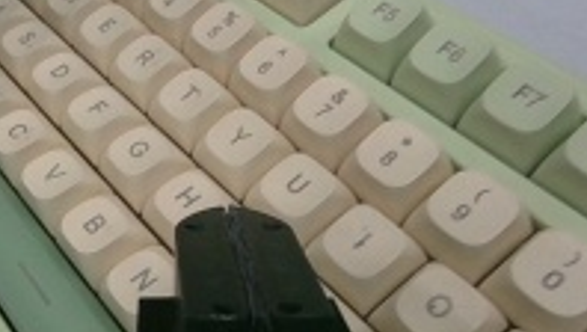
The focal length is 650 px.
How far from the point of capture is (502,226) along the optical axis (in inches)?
5.01

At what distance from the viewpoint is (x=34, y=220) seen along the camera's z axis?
0.143m

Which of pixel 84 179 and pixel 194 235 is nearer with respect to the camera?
pixel 194 235

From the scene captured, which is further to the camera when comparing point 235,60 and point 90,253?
point 235,60

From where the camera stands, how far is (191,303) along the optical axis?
2.95 inches

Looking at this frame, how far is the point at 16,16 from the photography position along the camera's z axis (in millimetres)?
180

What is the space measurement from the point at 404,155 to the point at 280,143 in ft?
0.087

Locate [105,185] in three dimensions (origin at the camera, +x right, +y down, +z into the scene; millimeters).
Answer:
(-44, 4, 146)

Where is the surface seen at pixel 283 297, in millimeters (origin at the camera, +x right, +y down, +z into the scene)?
(-1, 16, 77)

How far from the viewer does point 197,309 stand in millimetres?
74

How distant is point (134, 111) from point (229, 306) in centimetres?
9.3

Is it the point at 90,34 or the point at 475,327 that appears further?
the point at 90,34

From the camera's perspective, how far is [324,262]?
130 millimetres

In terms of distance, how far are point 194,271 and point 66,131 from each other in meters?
0.091

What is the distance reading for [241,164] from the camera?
5.64 inches

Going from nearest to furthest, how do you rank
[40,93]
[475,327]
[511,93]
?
[475,327] → [511,93] → [40,93]

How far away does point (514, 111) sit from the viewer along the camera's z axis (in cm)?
14.1

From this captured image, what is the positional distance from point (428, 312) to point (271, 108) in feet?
0.194

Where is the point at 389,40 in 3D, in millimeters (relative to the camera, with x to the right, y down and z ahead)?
(21, -28, 156)

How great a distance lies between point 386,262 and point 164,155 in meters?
0.055

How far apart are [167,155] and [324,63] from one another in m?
0.045

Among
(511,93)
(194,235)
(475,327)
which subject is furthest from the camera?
(511,93)

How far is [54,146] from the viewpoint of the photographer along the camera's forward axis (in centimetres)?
15.1
